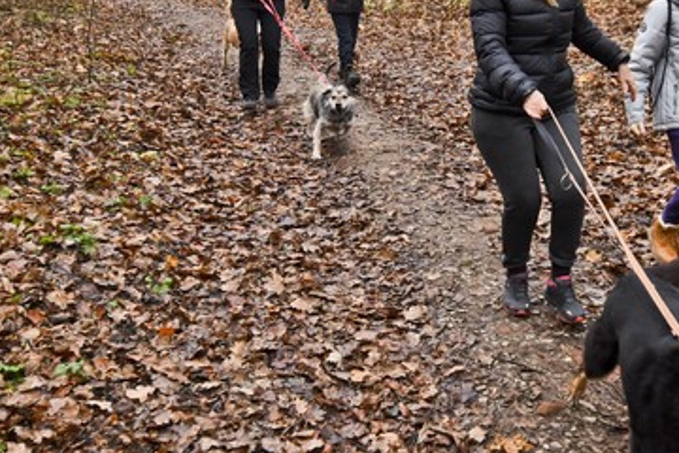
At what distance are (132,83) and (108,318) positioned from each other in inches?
259

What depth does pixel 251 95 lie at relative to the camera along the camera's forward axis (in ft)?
34.5

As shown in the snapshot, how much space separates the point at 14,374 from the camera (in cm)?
475

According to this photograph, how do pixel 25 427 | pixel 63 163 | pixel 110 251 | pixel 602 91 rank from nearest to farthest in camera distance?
pixel 25 427
pixel 110 251
pixel 63 163
pixel 602 91

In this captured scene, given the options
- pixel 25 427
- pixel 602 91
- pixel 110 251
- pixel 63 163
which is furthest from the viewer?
pixel 602 91

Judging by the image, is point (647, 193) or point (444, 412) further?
point (647, 193)

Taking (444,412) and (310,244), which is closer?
(444,412)

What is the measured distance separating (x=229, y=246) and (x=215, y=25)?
41.7 ft

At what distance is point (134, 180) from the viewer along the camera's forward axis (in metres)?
7.69

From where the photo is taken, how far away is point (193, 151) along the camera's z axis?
883 cm

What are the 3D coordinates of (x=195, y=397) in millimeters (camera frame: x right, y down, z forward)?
(-838, 1029, 4758)

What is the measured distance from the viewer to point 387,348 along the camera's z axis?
5131 mm

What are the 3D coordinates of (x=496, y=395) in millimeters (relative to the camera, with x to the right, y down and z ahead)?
(989, 1036, 4407)

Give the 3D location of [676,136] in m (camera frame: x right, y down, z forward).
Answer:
(2.28, -0.61, 4.49)

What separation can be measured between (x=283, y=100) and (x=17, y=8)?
565 centimetres

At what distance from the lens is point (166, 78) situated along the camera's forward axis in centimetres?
1194

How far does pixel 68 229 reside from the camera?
641 cm

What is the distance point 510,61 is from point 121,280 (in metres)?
3.41

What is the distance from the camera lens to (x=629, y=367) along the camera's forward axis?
10.5 ft

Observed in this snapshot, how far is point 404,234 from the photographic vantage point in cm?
670

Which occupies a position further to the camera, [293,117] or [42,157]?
[293,117]

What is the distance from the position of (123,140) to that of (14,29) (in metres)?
6.94

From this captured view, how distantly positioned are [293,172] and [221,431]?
14.4ft
